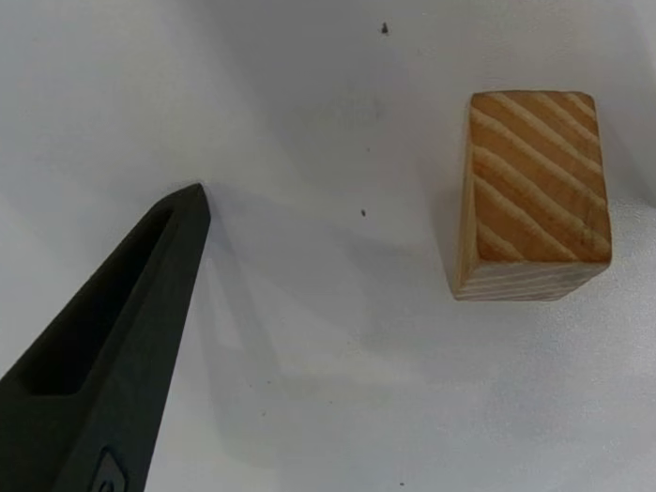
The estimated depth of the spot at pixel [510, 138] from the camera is 0.111 m.
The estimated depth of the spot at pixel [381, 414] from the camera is 0.159 m.
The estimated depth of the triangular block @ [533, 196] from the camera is 0.108 m.
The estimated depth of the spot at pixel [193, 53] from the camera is 0.118 m.
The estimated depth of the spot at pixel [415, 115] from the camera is 0.121 m.
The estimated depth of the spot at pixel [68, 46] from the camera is 0.119 m.
